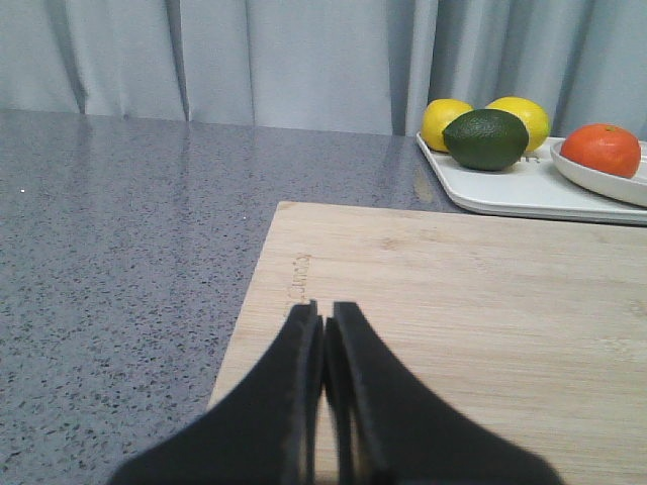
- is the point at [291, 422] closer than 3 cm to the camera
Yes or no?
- no
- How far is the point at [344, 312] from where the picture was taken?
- 11.6 cm
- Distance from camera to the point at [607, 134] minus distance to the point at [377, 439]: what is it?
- 41.6 cm
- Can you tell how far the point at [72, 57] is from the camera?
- 64.6 cm
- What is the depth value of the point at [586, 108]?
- 70.1 cm
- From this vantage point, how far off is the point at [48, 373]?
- 22.0 cm
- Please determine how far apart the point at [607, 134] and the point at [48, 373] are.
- 49.6 cm
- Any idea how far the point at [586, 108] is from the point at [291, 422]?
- 75.6 cm
